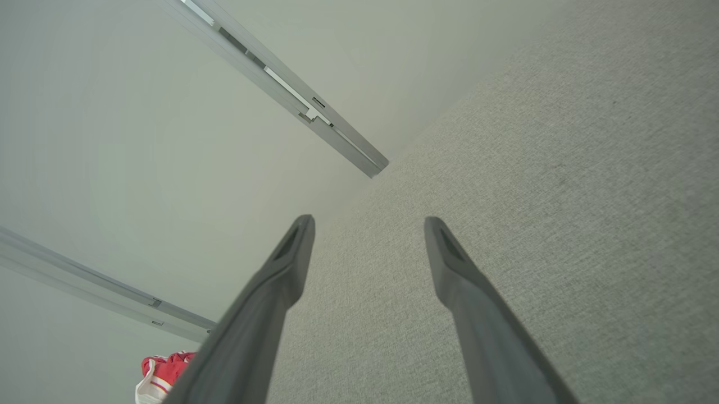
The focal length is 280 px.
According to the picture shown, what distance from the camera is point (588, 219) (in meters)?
0.171

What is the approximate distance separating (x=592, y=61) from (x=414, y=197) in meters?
0.208

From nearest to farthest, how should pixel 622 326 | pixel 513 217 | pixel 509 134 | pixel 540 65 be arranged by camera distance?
pixel 622 326 → pixel 513 217 → pixel 509 134 → pixel 540 65

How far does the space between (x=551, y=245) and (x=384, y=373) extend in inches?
6.13

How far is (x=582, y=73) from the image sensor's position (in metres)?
0.245

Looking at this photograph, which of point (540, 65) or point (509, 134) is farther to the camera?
point (540, 65)

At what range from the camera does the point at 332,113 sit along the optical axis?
2.282 feet

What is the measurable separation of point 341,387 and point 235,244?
0.788m

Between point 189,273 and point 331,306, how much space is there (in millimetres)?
899

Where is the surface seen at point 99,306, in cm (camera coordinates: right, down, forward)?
(-86.8, 35.2, 89.2)

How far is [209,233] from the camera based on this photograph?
895 mm

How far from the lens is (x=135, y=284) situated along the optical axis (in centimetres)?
101.5

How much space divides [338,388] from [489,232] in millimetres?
188

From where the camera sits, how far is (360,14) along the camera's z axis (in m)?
0.581

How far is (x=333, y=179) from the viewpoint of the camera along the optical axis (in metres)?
0.798

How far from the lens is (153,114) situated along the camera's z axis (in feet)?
2.240

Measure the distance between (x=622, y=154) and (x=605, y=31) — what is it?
167 mm

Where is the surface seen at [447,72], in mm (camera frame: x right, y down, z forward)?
(206, -302, 648)

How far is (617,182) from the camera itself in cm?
17.0

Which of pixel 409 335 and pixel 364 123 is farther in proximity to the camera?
pixel 364 123

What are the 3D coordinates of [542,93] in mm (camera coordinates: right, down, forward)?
(180, -106, 268)

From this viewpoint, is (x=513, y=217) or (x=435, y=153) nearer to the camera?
(x=513, y=217)

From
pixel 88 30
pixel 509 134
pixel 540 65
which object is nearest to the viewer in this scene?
pixel 509 134
